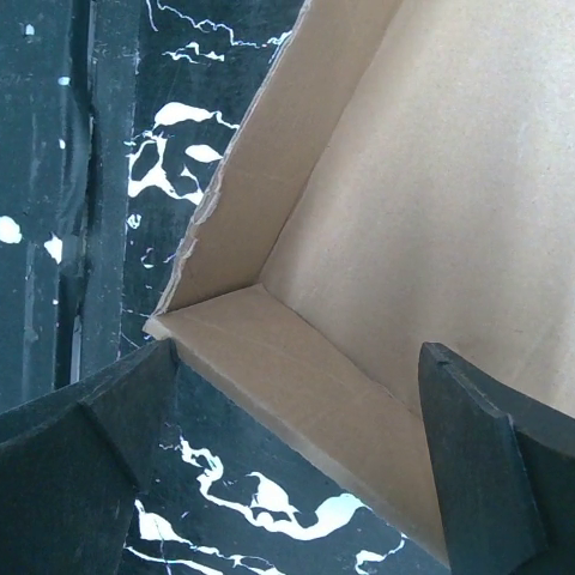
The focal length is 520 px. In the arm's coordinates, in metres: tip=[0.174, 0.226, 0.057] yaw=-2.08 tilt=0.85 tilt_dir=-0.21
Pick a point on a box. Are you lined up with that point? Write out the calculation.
Box: at (519, 182)
Where the gripper would land, going straight down: (335, 332)
Error right in the image ≈ 0.063 m
Error up in the image ≈ 0.051 m
Image right, in the arm's axes = (cos(yaw), sin(yaw)) = (cos(-2.08), sin(-2.08)) = (-0.487, -0.873)
Image up, in the arm's axes = (-sin(yaw), cos(yaw)) = (0.873, -0.487)
Move = error right * image right + error up * image up = 0.063 * (-0.487, -0.873) + 0.051 * (0.873, -0.487) = (0.014, -0.080) m
New position = tip + move = (0.174, 0.226) + (0.014, -0.080) = (0.188, 0.146) m
Length of the move = sqrt(0.014^2 + (-0.080)^2) = 0.081 m
Lined up (within 0.02 m)? 0.081 >= 0.02, so no
